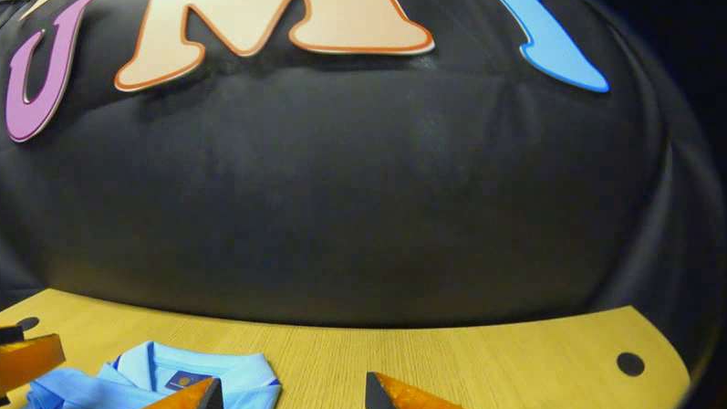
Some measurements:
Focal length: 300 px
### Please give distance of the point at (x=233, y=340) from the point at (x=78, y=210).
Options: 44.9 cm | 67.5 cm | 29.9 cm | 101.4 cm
29.9 cm

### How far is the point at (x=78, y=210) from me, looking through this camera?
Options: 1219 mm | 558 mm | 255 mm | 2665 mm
255 mm

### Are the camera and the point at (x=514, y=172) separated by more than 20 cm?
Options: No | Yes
Yes

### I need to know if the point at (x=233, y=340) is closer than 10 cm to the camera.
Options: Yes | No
No

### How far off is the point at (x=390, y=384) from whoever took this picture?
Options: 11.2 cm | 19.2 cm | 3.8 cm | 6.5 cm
11.2 cm

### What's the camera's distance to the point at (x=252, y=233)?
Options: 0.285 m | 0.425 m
0.285 m

